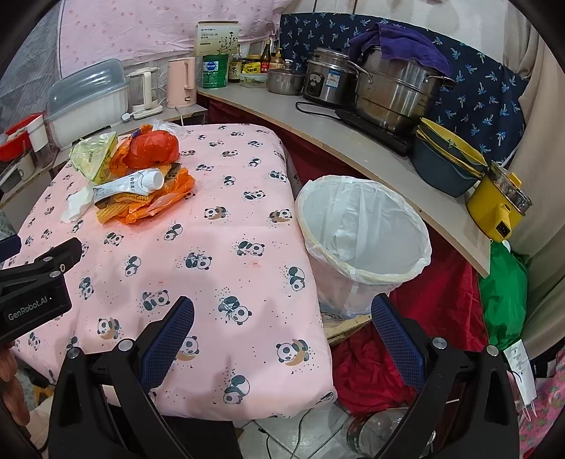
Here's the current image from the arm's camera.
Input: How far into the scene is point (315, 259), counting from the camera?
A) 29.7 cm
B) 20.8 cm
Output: A
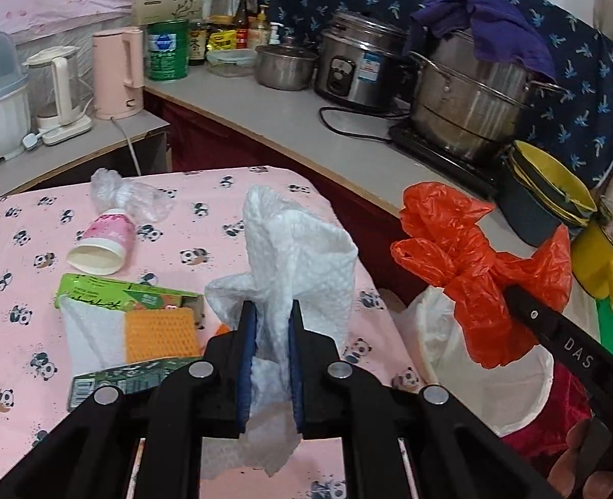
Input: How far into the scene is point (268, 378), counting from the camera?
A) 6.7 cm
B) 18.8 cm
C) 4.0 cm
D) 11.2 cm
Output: D
